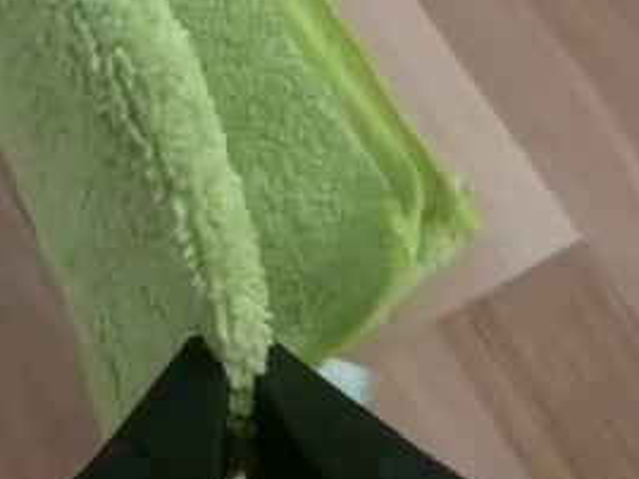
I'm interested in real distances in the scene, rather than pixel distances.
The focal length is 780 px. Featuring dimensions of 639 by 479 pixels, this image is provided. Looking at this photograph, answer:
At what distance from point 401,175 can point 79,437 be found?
0.084 meters

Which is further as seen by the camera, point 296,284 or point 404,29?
point 404,29

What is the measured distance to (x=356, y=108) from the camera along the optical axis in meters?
0.153

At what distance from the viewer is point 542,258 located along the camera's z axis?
0.158 metres

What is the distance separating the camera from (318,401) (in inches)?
3.38

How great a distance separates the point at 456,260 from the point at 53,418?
0.089m

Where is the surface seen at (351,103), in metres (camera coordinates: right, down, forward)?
(0.005, -0.026, 0.153)

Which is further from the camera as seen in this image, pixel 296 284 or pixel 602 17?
pixel 602 17

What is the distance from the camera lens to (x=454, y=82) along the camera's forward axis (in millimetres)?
163

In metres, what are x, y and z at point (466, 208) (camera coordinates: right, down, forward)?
(0.027, -0.006, 0.158)

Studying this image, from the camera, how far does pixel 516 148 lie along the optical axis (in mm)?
161

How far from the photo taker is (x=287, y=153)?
5.78 inches

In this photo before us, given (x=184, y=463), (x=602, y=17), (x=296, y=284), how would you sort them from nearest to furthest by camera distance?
(x=184, y=463), (x=296, y=284), (x=602, y=17)

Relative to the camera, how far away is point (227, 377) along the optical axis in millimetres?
92

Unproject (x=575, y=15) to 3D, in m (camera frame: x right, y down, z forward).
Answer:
(0.049, -0.044, 0.164)

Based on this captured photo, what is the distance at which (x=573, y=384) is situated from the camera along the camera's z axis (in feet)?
0.511

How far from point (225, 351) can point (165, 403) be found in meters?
0.018

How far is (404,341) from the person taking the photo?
15.7cm

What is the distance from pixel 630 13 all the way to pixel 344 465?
0.126m

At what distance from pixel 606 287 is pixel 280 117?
0.225 ft

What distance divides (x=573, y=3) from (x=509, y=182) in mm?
38

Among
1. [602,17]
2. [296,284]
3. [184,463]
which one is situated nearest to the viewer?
[184,463]

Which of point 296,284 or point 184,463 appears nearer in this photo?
point 184,463
